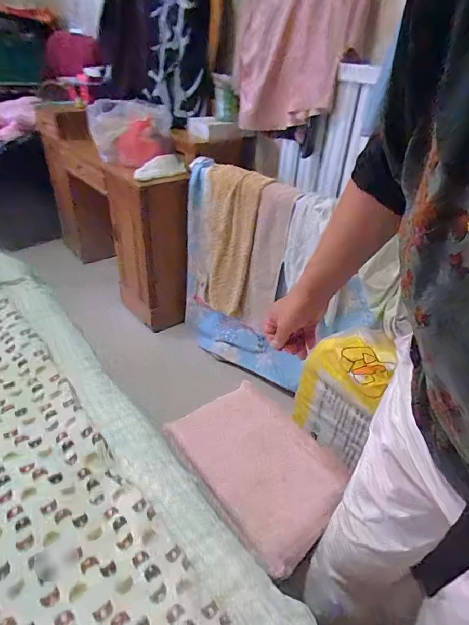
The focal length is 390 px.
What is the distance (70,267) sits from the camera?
6.573 feet

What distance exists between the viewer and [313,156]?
1197 millimetres

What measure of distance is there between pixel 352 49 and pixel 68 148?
1.24 m

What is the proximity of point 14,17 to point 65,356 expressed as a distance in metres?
2.21

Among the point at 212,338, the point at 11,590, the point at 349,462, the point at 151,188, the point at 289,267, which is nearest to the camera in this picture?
the point at 11,590

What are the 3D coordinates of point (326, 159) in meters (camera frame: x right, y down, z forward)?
(0.284, -0.472, 1.182)

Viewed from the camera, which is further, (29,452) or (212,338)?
(212,338)

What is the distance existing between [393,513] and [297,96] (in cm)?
109.4

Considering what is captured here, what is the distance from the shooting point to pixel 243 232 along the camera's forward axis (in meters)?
1.23

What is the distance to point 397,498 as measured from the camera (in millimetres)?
473

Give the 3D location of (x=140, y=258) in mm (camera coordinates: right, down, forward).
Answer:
(-366, -208, 1500)

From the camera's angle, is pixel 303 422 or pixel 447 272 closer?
pixel 447 272

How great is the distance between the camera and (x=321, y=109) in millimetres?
1126

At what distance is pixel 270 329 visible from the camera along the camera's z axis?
1.902ft

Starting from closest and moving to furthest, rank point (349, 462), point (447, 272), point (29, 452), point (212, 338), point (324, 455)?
point (447, 272)
point (29, 452)
point (324, 455)
point (349, 462)
point (212, 338)

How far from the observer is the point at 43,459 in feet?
1.74

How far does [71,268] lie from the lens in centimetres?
200.7

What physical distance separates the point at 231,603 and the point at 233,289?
1.05m

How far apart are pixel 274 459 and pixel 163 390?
77.5 cm

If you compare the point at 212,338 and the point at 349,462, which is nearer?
the point at 349,462

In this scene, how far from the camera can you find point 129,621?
392mm

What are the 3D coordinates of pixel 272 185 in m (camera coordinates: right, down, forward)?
(0.114, -0.383, 1.158)

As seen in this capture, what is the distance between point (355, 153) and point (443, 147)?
40.83 inches
